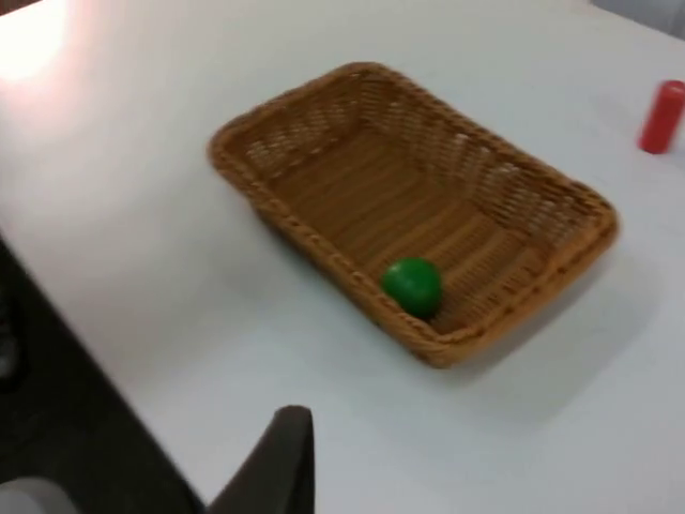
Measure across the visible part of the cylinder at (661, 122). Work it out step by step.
Physical size ≈ 6.6 cm
Endpoints: (650, 153), (678, 80)
Size in pixels = √((678 - 650)² + (153 - 80)²) = 78 px
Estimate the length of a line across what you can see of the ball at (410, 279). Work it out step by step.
Physical size ≈ 4.3 cm
Endpoints: (393, 263), (439, 306)
Size in pixels = √((439 - 393)² + (306 - 263)²) = 63 px
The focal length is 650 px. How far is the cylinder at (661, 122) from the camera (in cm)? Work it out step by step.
Distance from the camera = focal length × physical size / size in pixels = 650 × 6.6 / 78 = 55.0 cm
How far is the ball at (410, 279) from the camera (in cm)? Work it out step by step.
Distance from the camera = focal length × physical size / size in pixels = 650 × 4.3 / 63 = 44.4 cm
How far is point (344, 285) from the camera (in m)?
0.451
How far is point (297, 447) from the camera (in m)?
0.099
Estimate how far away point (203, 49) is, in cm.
74.5
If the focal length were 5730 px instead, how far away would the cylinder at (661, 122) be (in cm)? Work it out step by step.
Distance from the camera = focal length × physical size / size in pixels = 5730 × 6.6 / 78 = 484.8 cm
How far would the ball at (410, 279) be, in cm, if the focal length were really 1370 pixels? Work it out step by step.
Distance from the camera = focal length × physical size / size in pixels = 1370 × 4.3 / 63 = 93.5 cm
